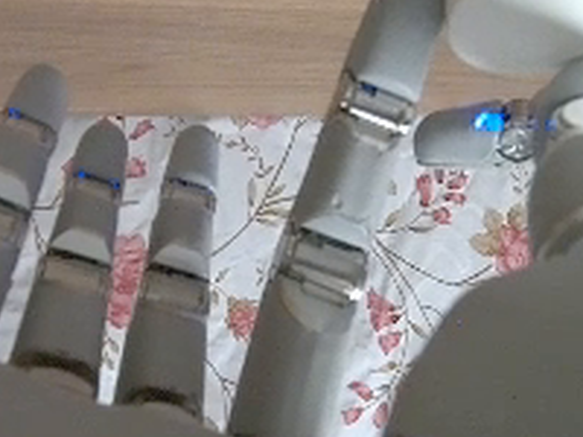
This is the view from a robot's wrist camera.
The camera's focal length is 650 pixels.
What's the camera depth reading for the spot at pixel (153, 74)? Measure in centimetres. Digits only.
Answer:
52.0
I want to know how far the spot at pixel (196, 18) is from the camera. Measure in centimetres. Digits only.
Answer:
45.8
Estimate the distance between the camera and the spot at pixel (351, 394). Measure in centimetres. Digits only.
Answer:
58.4
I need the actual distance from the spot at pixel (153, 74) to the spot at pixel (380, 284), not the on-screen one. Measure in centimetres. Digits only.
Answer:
27.1
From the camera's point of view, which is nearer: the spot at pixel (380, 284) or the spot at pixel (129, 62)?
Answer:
spot at pixel (129, 62)
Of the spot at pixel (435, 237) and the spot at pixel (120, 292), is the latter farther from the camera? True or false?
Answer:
False
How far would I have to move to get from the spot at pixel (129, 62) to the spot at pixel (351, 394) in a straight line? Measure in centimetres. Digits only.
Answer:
32.5
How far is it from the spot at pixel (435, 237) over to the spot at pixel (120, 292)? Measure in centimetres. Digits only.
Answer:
30.1
